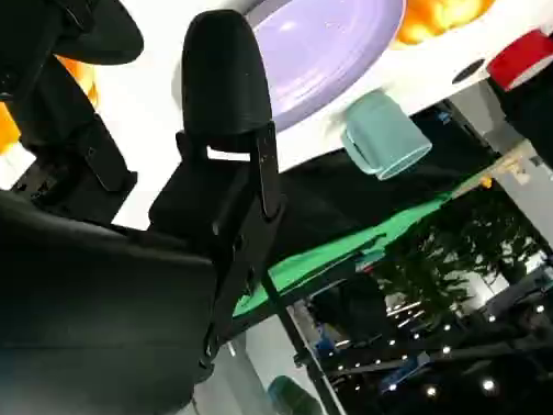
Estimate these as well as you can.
Point to a lavender plate. Answer: [334, 36]
Estimate the teal mug's real width, not how big it looks in the image. Answer: 4.5 inches
